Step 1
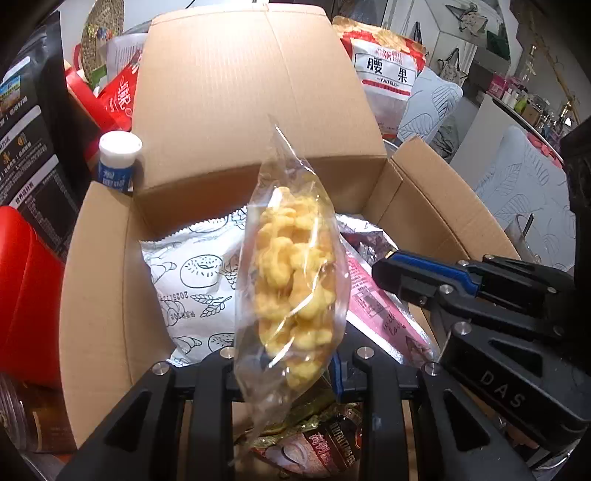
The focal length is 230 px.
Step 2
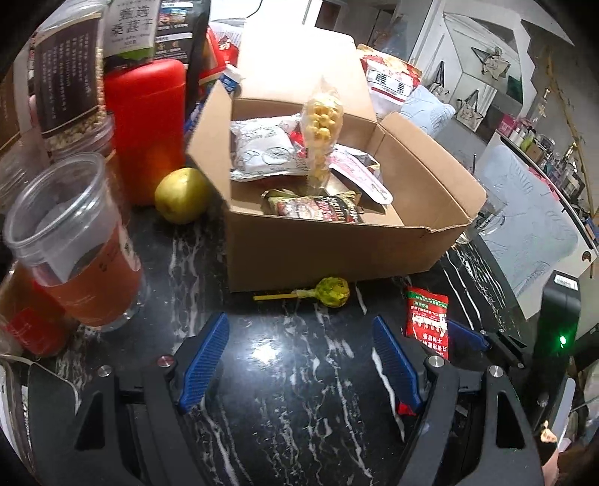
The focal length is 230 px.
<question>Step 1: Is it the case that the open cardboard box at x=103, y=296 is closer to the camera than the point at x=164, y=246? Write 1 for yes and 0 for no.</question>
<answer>1</answer>
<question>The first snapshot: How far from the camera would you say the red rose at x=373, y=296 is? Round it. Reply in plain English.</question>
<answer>From the lens, the red rose at x=373, y=296 is about 0.15 m away.</answer>
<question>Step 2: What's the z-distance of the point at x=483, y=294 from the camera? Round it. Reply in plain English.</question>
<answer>The z-distance from the camera to the point at x=483, y=294 is 0.26 m.</answer>
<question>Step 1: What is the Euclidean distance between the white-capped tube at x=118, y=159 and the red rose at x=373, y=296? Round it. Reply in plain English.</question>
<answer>The estimated distance from the red rose at x=373, y=296 to the white-capped tube at x=118, y=159 is 0.20 m.</answer>
